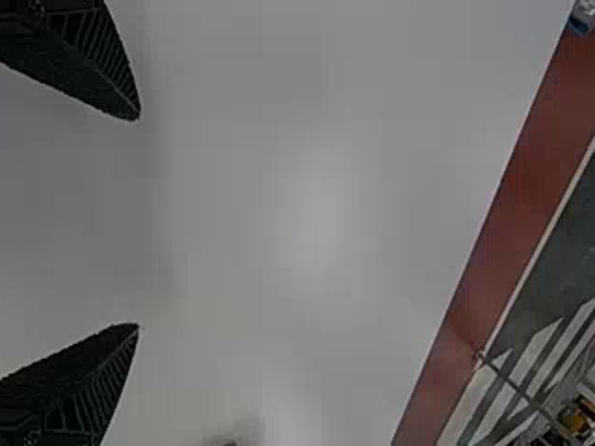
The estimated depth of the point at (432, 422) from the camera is 3.680 meters.
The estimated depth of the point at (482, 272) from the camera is 2.562 meters.
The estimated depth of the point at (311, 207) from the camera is 0.295 meters.
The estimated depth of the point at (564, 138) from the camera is 2.217 meters.
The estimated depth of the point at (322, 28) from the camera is 0.226 meters.
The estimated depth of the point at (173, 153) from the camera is 0.219 meters.
